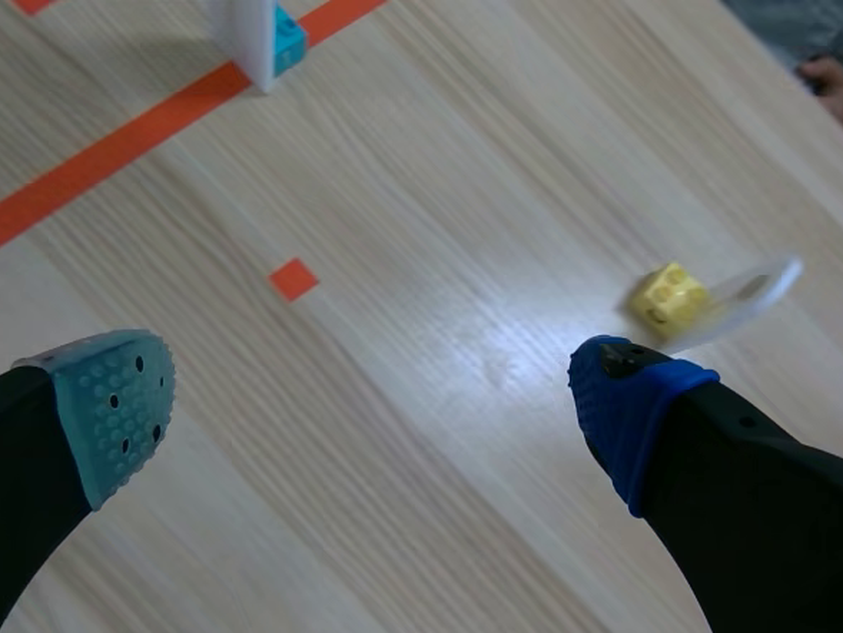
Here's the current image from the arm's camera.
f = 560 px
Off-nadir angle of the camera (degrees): 21
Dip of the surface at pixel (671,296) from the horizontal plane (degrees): 8
